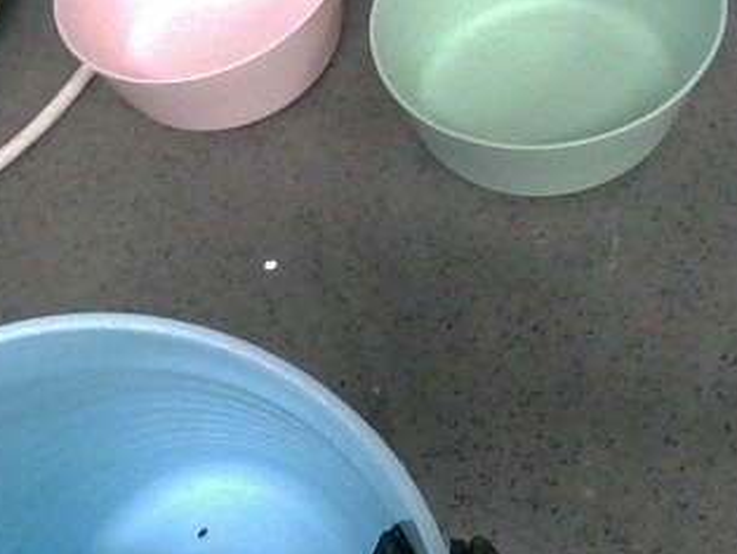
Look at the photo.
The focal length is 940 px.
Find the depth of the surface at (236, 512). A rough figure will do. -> 148 millimeters.
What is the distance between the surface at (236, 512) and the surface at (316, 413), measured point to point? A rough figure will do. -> 58 millimeters.
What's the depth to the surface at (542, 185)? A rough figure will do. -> 321 millimeters.
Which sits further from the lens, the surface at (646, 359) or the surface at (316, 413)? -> The surface at (646, 359).
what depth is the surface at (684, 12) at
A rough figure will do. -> 333 millimeters.
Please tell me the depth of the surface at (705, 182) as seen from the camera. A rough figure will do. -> 332 millimeters.
